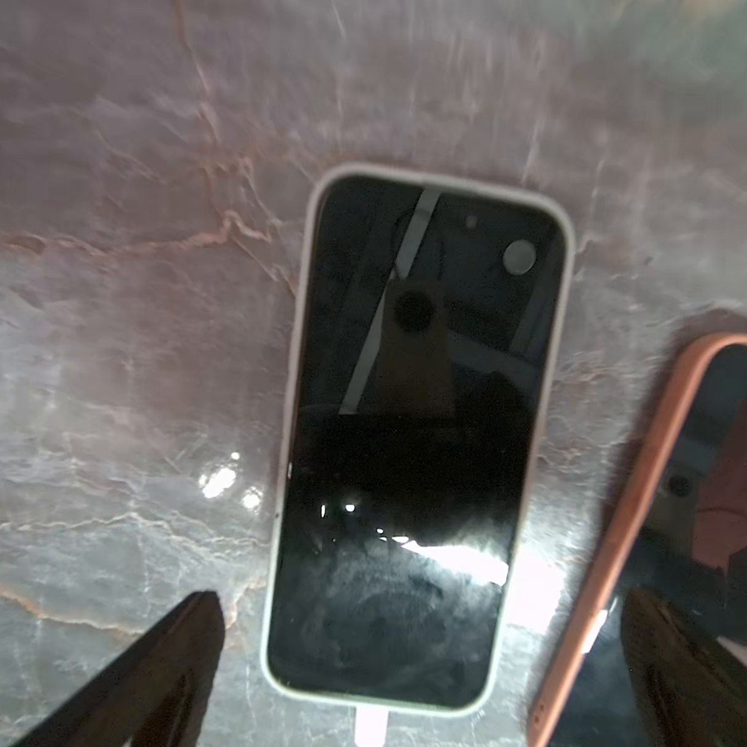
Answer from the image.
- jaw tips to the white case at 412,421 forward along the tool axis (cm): 4.0
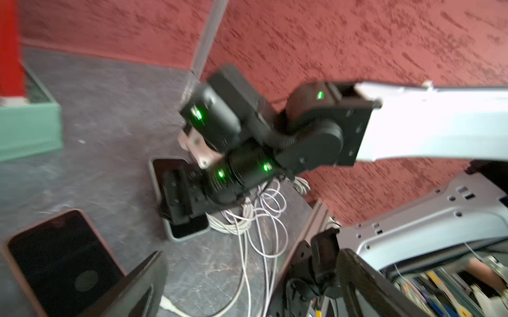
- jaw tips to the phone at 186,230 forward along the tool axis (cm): 14.5
